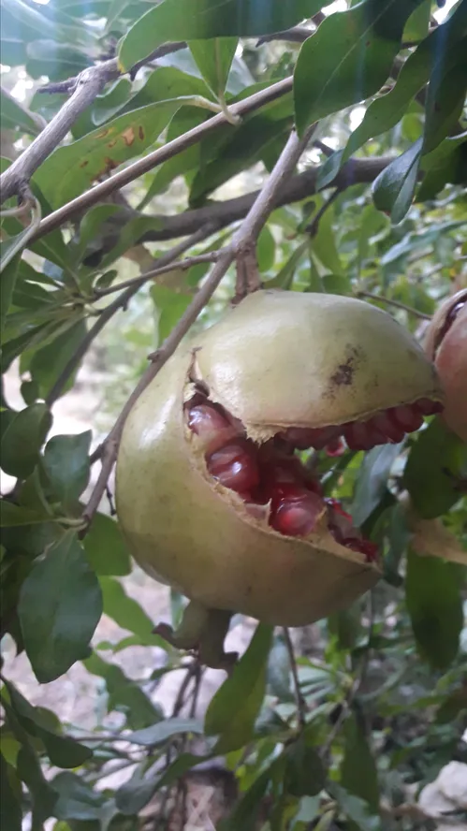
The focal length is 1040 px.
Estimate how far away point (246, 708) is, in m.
0.307
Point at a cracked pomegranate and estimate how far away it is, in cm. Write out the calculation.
Position in the image: (254, 465)
Endpoints: (172, 642), (346, 299)
Span in pixels = √((346 - 172)² + (642 - 299)²) = 385 px
Physical span ≈ 8.6 cm
Depth = focal length × physical span / span in pixels = 1040 × 8.6 / 385 = 23.2 cm
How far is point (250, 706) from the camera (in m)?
0.308
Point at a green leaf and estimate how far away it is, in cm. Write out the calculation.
Position in the image: (59, 608)
Endpoints: (48, 681), (70, 533)
Span in pixels = √((70 - 48)² + (681 - 533)²) = 150 px
Physical span ≈ 3.7 cm
Depth = focal length × physical span / span in pixels = 1040 × 3.7 / 150 = 25.7 cm
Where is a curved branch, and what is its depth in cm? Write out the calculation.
Position in the image: (198, 305)
Endpoints: (80, 535), (313, 125)
Span in pixels = √((313 - 80)² + (535 - 125)²) = 472 px
Physical span ≈ 12.1 cm
Depth = focal length × physical span / span in pixels = 1040 × 12.1 / 472 = 26.7 cm
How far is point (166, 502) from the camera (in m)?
0.231
